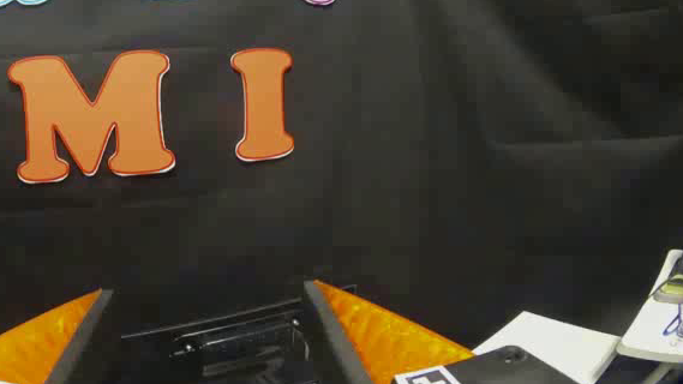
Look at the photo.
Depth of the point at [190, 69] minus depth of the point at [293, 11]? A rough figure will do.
-130 mm
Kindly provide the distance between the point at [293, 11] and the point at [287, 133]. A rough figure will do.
394 mm
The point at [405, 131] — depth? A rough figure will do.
1220 mm
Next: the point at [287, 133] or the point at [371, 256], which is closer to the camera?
The point at [287, 133]
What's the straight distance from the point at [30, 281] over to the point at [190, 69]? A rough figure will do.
761 mm
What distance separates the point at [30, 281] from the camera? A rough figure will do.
751 mm
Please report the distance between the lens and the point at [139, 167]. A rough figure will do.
826 mm
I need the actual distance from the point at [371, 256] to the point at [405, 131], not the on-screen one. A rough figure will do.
453 mm
